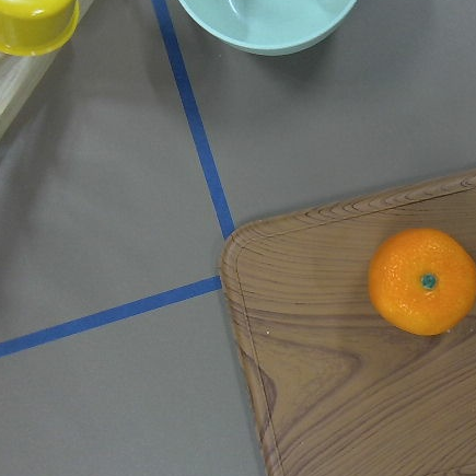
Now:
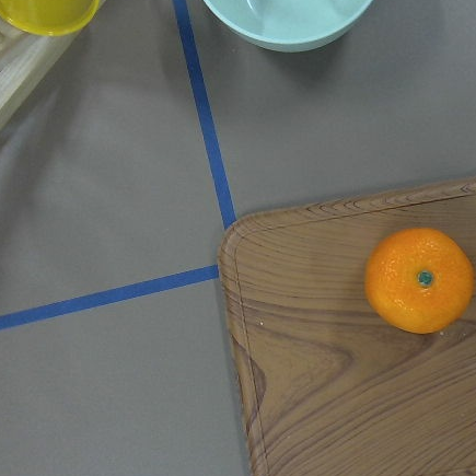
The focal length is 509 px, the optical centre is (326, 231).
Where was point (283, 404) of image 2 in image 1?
[295, 410]
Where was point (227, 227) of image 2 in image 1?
[226, 237]
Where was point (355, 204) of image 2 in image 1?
[353, 206]
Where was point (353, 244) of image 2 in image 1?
[355, 247]
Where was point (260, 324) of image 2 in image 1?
[267, 333]
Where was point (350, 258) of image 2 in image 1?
[352, 261]
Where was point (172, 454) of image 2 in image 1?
[188, 466]
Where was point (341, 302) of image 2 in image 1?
[346, 306]
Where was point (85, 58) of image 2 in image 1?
[70, 74]
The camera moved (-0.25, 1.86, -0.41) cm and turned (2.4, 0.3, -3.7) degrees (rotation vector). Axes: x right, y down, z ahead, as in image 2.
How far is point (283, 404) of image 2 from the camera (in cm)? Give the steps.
Match in image 1: (295, 410)
Lens distortion: small
With the camera's turn undone = (295, 410) rotated by (-2.4, -0.3, 3.7) degrees = (279, 432)
Shift in y = 432 - 404 = 28 px
Pixels from centre = 432 - 231 = 201 px
Depth = (focal length · move down - pixels from centre · move ahead) / shift = (509 · 1.86 - 201 · (-0.41)) / 28 = (946.74 - (-82.41)) / 28 = 1029.15 / 28 = 36.8 cm
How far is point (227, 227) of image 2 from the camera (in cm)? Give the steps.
Match in image 1: (226, 237)
Lens distortion: small
With the camera's turn undone = (226, 237) rotated by (-2.4, -0.3, 3.7) degrees = (222, 252)
Shift in y = 252 - 227 = 25 px
Pixels from centre = 252 - 231 = 21 px
Depth = (focal length · move down - pixels from centre · move ahead) / shift = (509 · 1.86 - 21 · (-0.41)) / 25 = (946.74 - (-8.61)) / 25 = 955.35 / 25 = 38.2 cm
